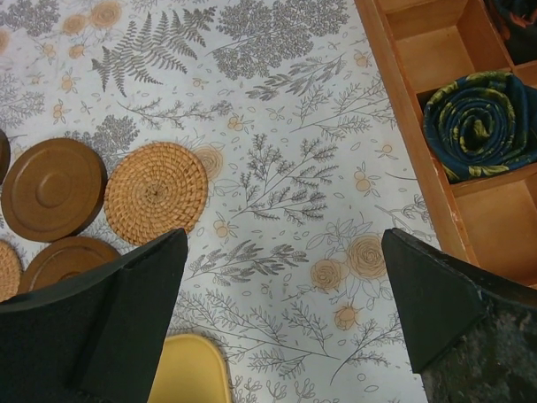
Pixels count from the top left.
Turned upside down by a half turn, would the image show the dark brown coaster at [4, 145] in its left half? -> No
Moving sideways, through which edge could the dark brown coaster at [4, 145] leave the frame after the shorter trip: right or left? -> Left
